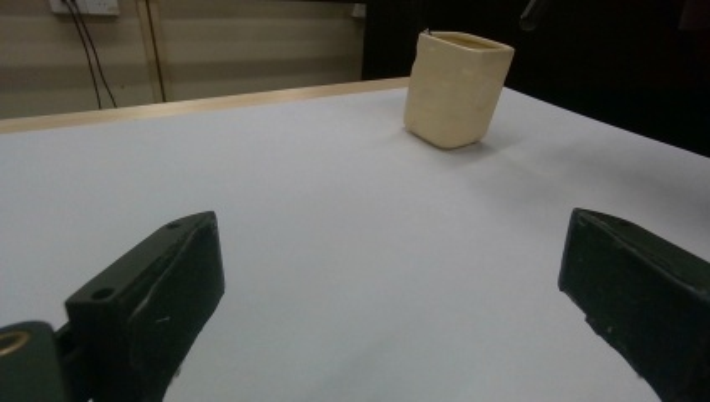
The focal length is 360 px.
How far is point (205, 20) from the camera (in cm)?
135.2
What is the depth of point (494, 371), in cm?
18.8
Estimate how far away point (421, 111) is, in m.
0.402
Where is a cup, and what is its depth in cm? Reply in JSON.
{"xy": [463, 62], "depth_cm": 35.1}
